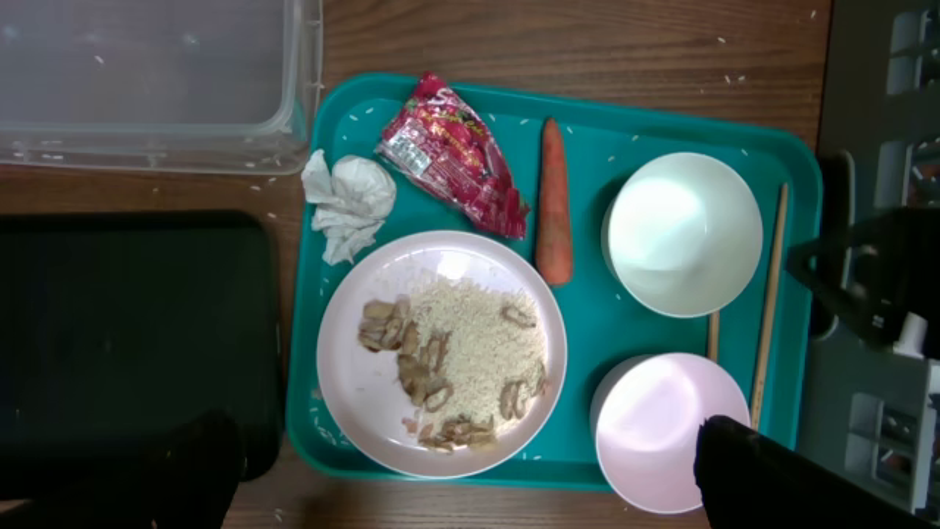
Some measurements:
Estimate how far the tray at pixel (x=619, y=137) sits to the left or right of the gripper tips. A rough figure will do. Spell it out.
right: five inches

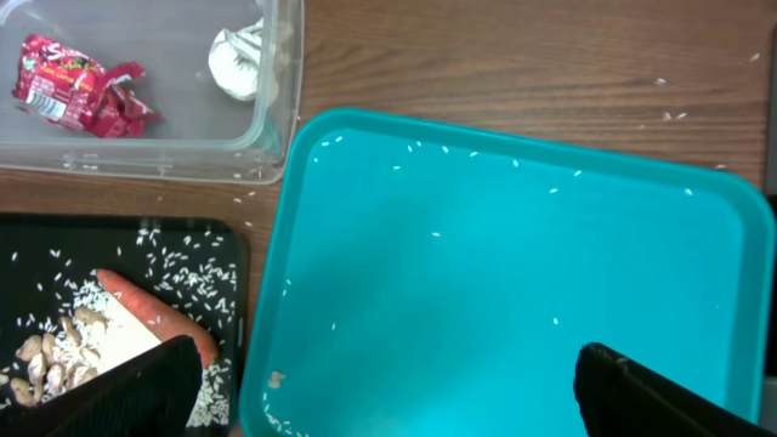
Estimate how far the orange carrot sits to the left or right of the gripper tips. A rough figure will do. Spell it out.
left: seven inches

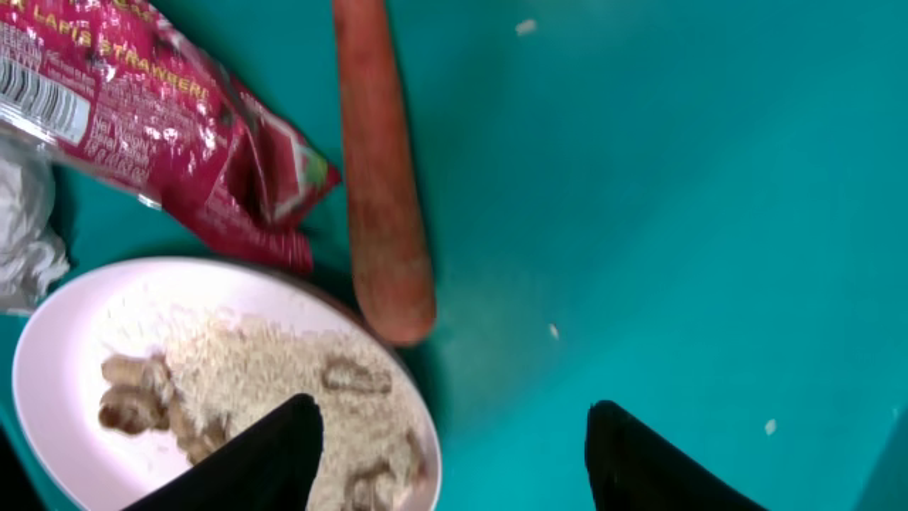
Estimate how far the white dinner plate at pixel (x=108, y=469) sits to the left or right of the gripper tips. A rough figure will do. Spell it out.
left: seven inches

